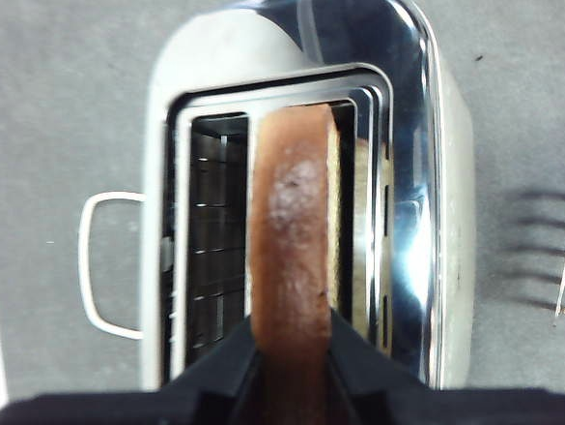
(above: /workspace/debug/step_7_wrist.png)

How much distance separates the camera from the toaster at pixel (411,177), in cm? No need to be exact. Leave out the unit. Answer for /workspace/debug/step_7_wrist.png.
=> 17
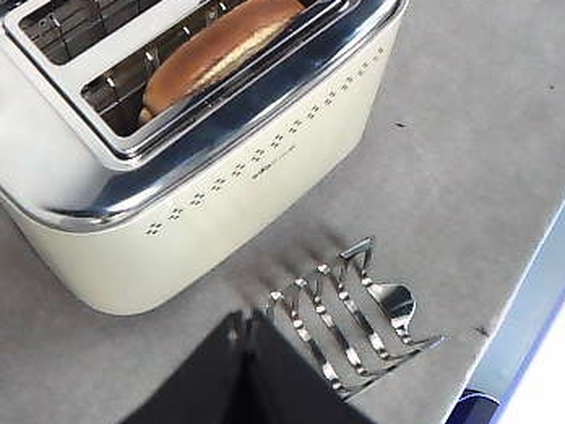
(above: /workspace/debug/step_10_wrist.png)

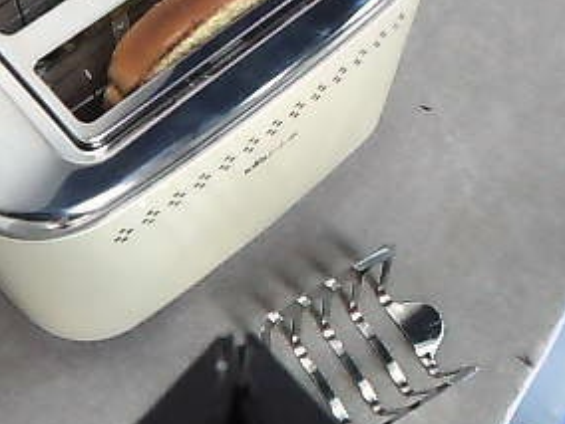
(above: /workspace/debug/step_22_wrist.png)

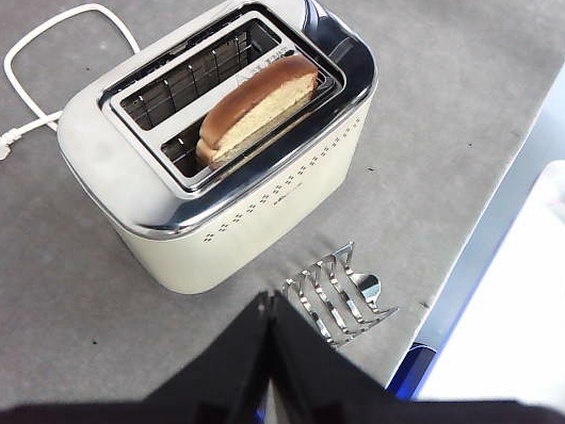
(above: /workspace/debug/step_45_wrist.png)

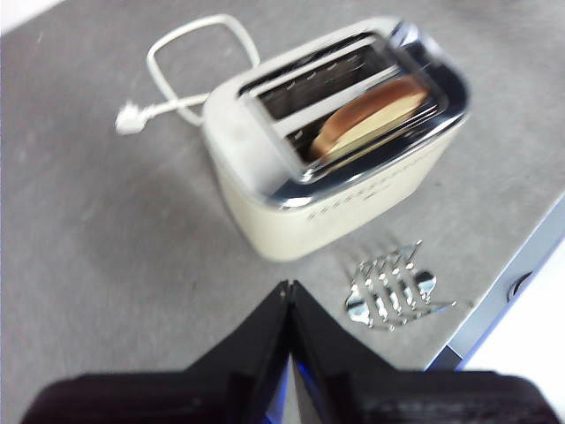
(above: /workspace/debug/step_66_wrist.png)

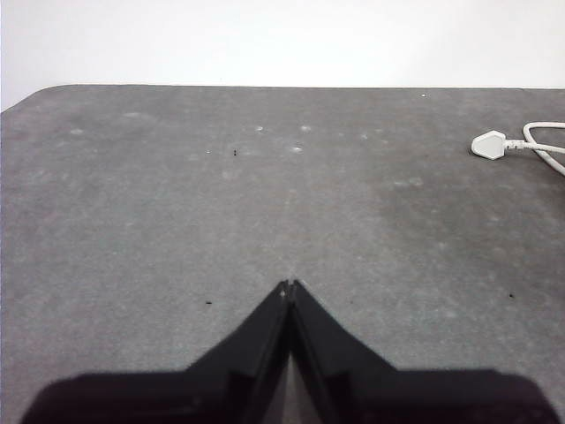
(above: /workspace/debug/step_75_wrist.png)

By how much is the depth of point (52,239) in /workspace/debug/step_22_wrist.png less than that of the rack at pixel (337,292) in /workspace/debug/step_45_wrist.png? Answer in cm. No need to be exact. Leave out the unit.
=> 17
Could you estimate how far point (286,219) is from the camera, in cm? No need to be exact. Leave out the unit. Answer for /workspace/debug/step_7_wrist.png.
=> 9
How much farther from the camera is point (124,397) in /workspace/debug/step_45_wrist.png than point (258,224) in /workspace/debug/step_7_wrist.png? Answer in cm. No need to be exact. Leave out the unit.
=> 36
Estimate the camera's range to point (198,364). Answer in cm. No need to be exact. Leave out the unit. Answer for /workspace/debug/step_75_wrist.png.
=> 8
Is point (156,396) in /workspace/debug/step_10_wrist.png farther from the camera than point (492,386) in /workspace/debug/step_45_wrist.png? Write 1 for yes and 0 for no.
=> 0
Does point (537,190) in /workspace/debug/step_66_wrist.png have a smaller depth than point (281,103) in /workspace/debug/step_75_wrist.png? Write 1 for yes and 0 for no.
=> 1
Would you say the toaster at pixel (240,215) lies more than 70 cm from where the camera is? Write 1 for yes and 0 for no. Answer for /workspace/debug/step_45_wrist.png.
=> 0
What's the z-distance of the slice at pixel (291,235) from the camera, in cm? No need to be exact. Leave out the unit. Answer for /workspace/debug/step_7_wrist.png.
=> 9
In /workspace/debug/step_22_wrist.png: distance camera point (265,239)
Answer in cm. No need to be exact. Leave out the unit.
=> 52
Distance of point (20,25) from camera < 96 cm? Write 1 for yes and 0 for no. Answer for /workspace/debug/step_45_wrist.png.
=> 1
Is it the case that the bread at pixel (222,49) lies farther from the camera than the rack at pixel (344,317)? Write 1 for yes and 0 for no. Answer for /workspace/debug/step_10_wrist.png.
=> 0
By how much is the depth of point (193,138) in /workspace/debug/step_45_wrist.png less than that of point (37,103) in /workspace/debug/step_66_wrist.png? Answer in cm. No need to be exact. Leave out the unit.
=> 20
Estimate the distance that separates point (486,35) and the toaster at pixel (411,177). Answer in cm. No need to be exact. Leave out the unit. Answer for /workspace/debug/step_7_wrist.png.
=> 21
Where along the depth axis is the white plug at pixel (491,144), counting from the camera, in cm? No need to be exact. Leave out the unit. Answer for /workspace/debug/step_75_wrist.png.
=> 48
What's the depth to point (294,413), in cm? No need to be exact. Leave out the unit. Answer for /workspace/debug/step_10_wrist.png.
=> 9
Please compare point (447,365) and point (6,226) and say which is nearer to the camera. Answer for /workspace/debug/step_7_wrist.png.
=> point (447,365)
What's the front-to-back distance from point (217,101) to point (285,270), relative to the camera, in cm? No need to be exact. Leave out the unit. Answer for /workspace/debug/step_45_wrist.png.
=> 13
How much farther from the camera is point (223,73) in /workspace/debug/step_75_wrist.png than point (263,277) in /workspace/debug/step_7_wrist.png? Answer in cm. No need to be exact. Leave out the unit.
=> 61
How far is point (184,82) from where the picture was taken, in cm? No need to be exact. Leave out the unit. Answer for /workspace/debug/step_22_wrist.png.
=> 35
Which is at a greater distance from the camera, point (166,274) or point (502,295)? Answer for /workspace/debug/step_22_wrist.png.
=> point (502,295)
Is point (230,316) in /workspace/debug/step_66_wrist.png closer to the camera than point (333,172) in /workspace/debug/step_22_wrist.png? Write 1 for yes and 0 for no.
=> 1
